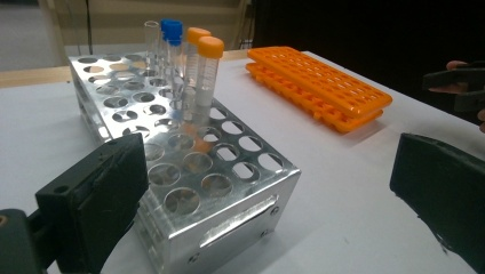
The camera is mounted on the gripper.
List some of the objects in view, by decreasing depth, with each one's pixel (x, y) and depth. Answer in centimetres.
orange plastic tube rack: [333, 97], 36.1 cm
clear glass test tube: [151, 29], 27.0 cm
blue-capped test tube: [174, 70], 26.0 cm
blue-capped test tube: [163, 46], 25.7 cm

